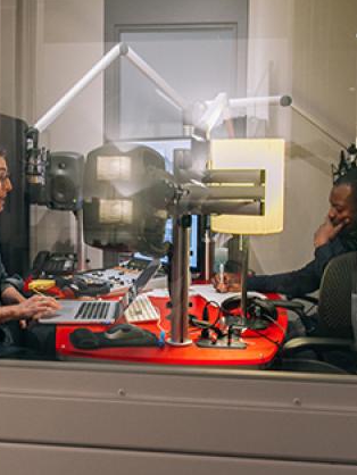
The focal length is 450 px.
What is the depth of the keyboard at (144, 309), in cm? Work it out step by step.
Edges: (123, 313), (159, 313)
Actual size parallel to the image plane ~ 12.8 cm
Apparent size = 159 - 123 = 36 px
Distance from the camera = focal length * actual size / apparent size = 450 * 12.8 / 36 = 160.0 cm
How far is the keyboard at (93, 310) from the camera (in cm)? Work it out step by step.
Edges: (75, 313), (116, 312)
Actual size parallel to the image plane ~ 14.0 cm
Apparent size = sqrt((116 - 75)**2 + (313 - 312)**2) = 41 px
Distance from the camera = focal length * actual size / apparent size = 450 * 14.0 / 41 = 153.7 cm
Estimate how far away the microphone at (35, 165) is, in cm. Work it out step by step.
Edges: (37, 129), (34, 204)
Actual size parallel to the image plane ~ 27.7 cm
Apparent size = sqrt((37 - 34)**2 + (204 - 129)**2) = 75 px
Distance from the camera = focal length * actual size / apparent size = 450 * 27.7 / 75 = 166.2 cm
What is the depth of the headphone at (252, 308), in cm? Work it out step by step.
Edges: (220, 312), (277, 309)
Actual size parallel to the image plane ~ 22.0 cm
Apparent size = sqrt((277 - 220)**2 + (312 - 309)**2) = 57 px
Distance from the camera = focal length * actual size / apparent size = 450 * 22.0 / 57 = 173.7 cm
